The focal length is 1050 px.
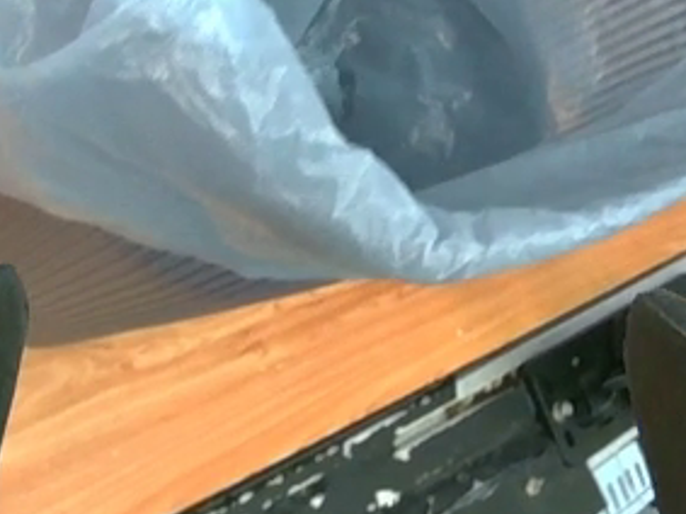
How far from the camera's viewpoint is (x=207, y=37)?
0.211 metres

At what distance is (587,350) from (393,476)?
17.8 centimetres

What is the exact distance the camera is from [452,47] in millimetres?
433

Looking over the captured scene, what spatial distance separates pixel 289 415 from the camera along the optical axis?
1.846 ft

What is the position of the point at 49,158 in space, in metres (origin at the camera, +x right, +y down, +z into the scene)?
(-0.066, -0.022, 0.232)

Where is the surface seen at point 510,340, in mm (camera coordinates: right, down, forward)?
(104, 51, 665)

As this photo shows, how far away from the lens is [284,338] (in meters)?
0.570

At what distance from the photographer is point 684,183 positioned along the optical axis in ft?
0.997

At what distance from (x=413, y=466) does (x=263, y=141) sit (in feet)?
1.347

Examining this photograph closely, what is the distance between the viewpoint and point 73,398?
0.498m

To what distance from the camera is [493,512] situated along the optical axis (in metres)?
0.623

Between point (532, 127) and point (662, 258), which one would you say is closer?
point (532, 127)

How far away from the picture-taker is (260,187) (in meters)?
0.223

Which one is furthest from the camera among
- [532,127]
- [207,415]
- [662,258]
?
[662,258]

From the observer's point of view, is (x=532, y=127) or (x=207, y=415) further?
(x=207, y=415)

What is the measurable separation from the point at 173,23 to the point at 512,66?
0.233 meters

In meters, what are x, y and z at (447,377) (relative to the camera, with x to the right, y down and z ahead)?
(0.061, 0.070, 0.631)

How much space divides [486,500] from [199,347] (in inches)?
7.86

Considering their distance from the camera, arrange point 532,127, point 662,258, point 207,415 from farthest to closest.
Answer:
1. point 662,258
2. point 207,415
3. point 532,127

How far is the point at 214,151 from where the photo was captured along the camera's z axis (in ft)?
0.719

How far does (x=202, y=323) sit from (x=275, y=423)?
0.065m

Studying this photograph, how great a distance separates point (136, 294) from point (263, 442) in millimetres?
197
